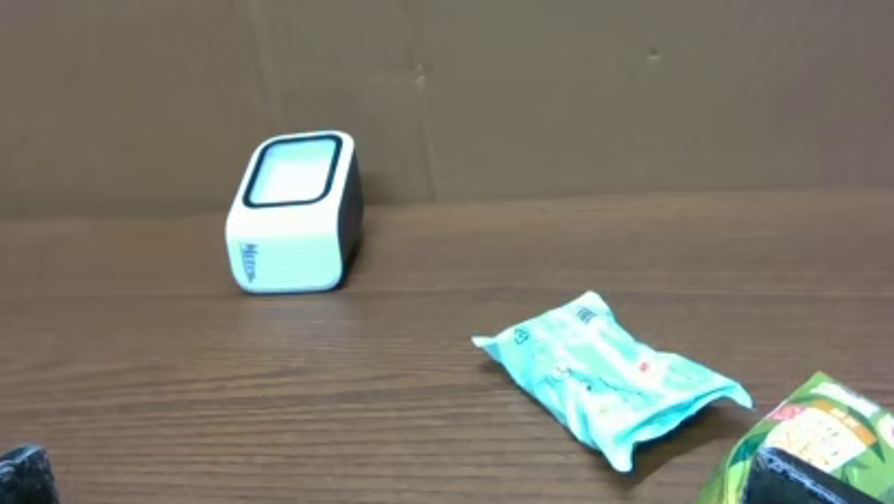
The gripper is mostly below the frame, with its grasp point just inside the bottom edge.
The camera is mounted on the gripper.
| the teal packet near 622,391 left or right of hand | right |
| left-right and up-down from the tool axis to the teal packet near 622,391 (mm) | right by 111, then down by 148 |
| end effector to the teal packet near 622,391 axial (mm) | 213 |
